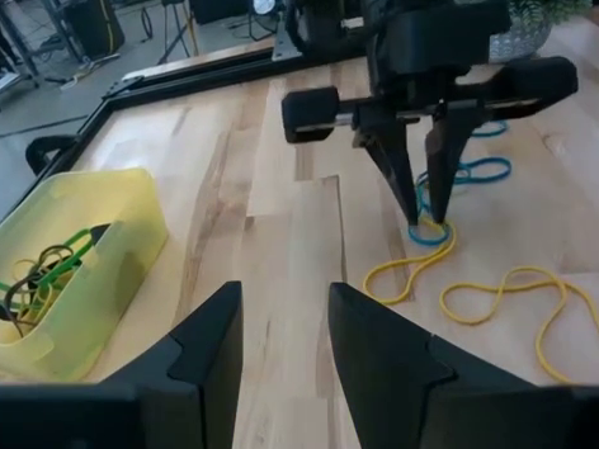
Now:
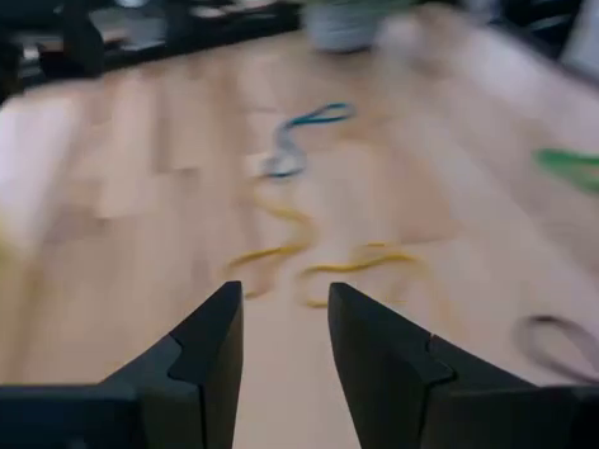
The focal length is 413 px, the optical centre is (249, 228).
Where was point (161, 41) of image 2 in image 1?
[300, 52]
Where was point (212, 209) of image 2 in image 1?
[354, 218]
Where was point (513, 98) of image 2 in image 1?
out of view
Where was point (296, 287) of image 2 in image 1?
[437, 300]
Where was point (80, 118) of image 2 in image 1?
[229, 124]
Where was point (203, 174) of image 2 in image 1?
[345, 183]
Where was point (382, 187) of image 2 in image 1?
[541, 209]
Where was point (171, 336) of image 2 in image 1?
on the gripper
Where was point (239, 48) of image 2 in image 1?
hidden
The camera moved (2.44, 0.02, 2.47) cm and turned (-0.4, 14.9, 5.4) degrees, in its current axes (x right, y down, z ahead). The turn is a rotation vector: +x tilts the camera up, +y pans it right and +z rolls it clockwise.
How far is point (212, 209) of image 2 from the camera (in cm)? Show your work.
Match in image 1: (354, 218)
Lens distortion: small
Corrected for the turn = (354, 218) rotated by (0.4, -14.9, -5.4) degrees = (243, 211)
Parallax in x = 243 − 212 = 31 px
Pixels from centre = 243 − 249 = -6 px
Depth = (focal length × move right − pixels from centre × move ahead) / parallax = (413 × 2.44 − (-6) × 2.47) / 31 = (1007.72 − (-14.82)) / 31 = 1022.54 / 31 = 33.0 cm
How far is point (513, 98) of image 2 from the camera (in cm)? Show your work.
Match in image 1: out of view, so can't triangulate
Depth ≈ 37.6 cm
